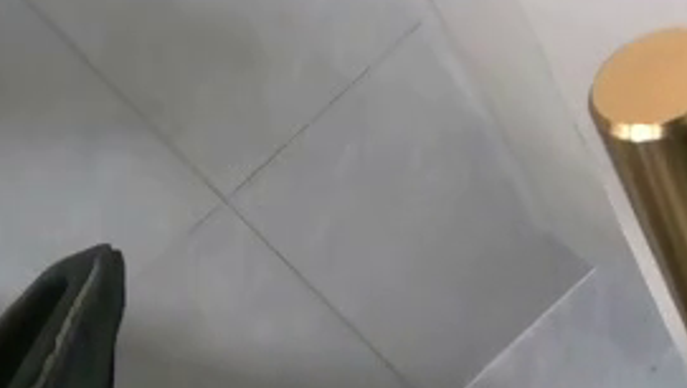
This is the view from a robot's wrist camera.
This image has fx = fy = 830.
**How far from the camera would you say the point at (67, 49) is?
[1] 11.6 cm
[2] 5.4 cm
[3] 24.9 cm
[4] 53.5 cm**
[4]

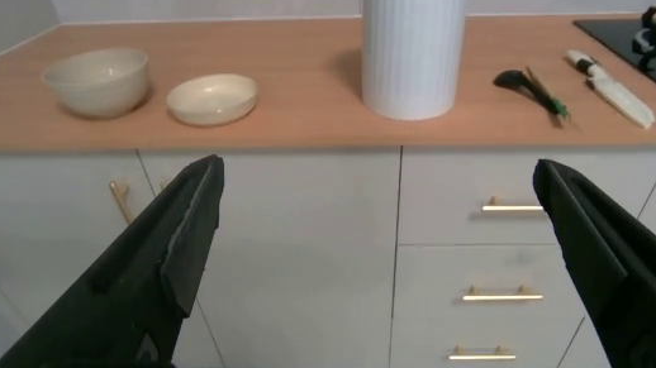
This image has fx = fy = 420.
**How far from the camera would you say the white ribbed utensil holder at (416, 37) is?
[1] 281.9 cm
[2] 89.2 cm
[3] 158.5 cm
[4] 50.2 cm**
[4]

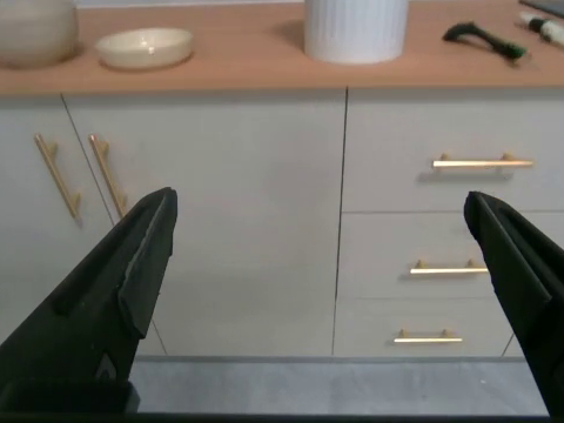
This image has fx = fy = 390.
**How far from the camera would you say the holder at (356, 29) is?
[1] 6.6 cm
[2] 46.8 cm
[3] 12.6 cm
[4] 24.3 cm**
[2]

